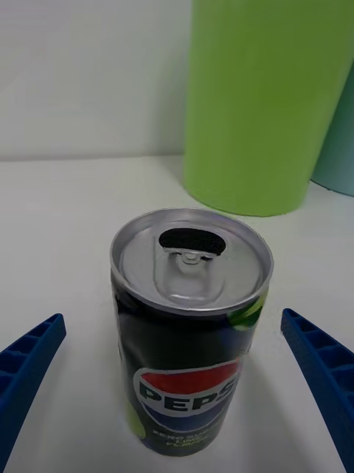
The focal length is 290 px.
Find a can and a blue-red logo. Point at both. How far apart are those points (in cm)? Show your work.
Can: at (184, 355), depth ≈ 8.5 cm
Blue-red logo: at (188, 381), depth ≈ 9.3 cm
Offset in the image plane ≈ 1.2 cm
Depth offset = 9.3 − 8.5 = 0.8 cm
Total distance = √(offset in the image plane² + depth offset²) = √(1.2² + 0.8²) = 1.4 cm
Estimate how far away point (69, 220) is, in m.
0.292
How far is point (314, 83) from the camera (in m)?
0.236
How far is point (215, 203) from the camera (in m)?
0.312
